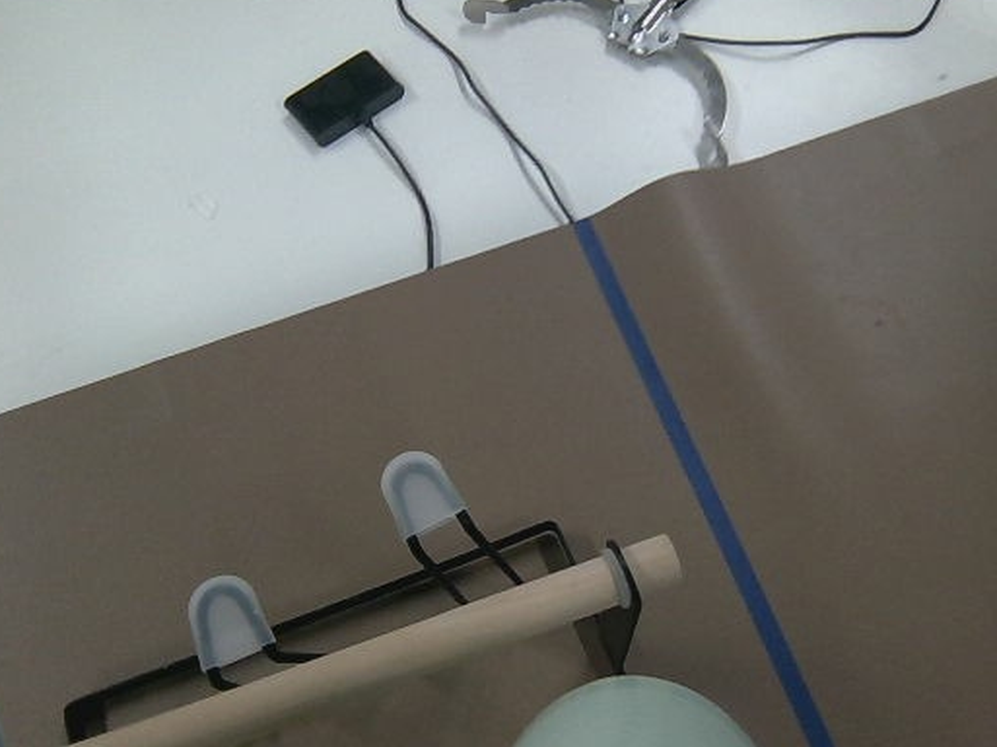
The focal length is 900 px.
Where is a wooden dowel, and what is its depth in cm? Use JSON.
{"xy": [168, 740], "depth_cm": 22.6}
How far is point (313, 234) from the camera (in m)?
0.610
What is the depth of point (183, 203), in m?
0.620
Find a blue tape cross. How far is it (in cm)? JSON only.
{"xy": [768, 627], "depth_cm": 41.0}
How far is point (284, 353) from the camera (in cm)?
46.3
